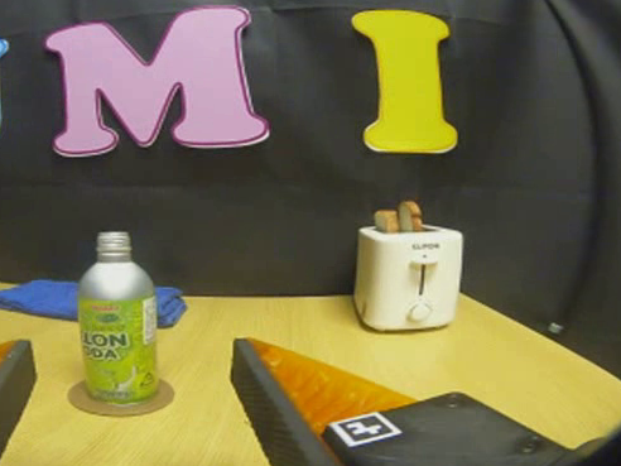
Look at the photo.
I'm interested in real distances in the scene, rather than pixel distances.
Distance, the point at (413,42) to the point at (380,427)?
68.7 centimeters or so.

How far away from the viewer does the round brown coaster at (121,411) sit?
Somewhere near 26.2 centimeters.

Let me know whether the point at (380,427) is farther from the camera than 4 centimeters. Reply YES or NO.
YES.

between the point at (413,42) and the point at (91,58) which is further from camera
It's the point at (413,42).

